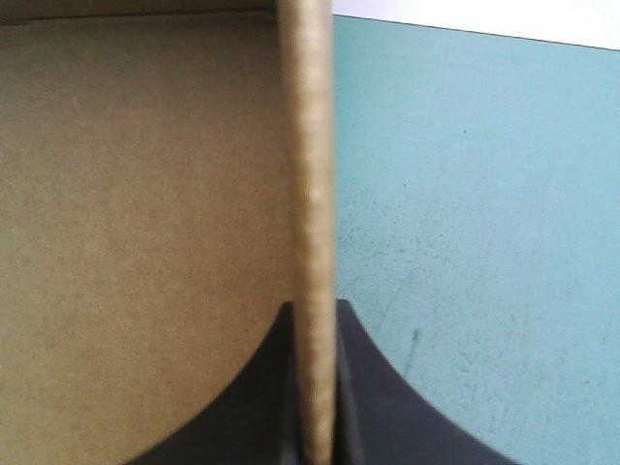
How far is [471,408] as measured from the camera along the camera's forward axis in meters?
0.376

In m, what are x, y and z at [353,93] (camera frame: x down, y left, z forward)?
(-0.128, -0.048, 0.527)

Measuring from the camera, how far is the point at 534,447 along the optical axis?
0.360m

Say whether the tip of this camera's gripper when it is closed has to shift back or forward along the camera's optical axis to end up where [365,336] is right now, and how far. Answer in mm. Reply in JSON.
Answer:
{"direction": "back", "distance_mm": 22}

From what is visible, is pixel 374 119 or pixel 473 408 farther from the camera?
pixel 374 119

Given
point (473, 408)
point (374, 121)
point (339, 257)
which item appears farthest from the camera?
point (374, 121)

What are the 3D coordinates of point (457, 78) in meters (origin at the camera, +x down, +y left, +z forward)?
(-0.142, -0.161, 0.521)

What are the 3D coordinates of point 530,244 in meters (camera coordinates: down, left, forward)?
(0.031, -0.197, 0.430)

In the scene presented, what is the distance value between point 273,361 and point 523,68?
523 millimetres

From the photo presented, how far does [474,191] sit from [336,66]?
0.694 ft

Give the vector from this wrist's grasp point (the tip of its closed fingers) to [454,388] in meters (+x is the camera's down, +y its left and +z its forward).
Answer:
(0.110, -0.115, 0.262)

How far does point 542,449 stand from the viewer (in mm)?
359

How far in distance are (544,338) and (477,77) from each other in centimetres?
27.8

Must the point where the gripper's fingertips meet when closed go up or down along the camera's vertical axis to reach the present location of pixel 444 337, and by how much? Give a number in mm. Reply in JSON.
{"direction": "down", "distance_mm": 75}

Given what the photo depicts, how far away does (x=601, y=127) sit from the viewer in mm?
476

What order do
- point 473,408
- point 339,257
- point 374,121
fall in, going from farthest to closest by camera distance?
point 374,121 > point 339,257 > point 473,408

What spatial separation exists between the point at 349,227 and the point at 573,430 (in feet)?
0.783

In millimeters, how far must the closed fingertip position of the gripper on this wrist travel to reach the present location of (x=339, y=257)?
323

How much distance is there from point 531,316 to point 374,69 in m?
0.303

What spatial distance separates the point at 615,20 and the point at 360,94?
293 mm

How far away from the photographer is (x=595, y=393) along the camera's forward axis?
371 mm

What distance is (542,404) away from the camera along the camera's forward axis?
1.222 feet

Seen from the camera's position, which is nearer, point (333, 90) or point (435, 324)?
point (435, 324)

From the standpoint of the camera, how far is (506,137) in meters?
0.483

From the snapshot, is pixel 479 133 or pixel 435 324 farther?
pixel 479 133

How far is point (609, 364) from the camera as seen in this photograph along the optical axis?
0.380m

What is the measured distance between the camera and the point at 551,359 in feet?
1.265
